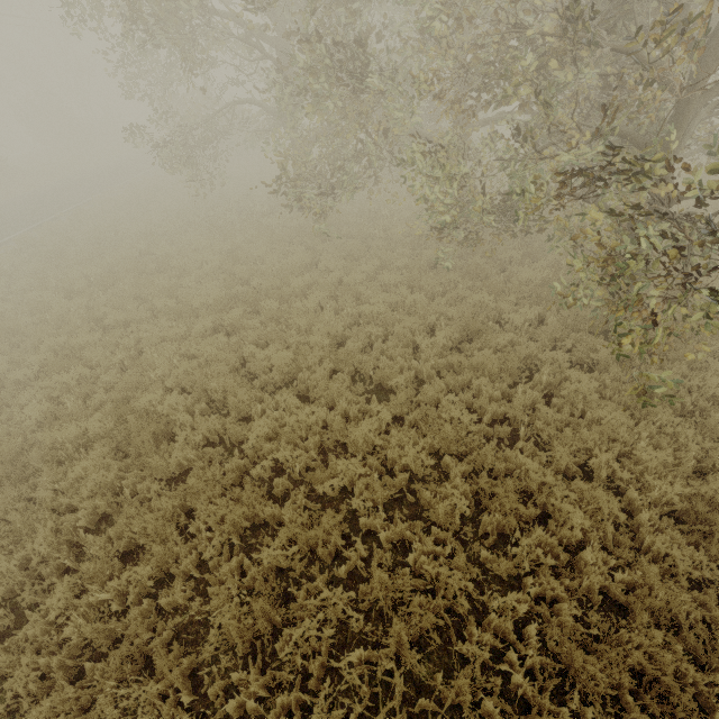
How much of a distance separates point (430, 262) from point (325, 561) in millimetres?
9283

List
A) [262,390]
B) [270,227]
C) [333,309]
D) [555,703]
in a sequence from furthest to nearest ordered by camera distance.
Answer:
[270,227]
[333,309]
[262,390]
[555,703]

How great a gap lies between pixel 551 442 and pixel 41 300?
1497 cm

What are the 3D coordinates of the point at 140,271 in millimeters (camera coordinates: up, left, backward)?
(3032, 7512, -12359)

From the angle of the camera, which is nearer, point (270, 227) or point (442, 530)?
point (442, 530)

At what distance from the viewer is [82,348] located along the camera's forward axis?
931 cm

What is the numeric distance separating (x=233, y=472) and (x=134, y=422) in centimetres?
222

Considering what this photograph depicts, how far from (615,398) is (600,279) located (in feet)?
8.29

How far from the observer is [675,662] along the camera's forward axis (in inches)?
149

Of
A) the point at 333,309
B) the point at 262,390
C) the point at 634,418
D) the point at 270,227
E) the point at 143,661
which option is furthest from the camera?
the point at 270,227

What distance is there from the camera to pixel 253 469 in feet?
20.8

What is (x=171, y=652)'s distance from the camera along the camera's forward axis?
14.5ft

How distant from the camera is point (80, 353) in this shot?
8.92 metres

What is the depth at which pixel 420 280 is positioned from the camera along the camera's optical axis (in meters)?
10.3

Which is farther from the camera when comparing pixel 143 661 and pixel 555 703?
pixel 143 661

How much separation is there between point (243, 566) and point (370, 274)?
8.48 m

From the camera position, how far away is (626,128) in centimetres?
654

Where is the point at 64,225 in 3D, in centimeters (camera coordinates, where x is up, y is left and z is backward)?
(662, 1455, -1773)

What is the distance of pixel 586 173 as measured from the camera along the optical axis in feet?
15.3

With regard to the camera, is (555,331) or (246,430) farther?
(555,331)

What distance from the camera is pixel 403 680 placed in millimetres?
4012

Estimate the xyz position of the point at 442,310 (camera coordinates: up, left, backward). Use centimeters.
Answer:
(124, -210, -913)
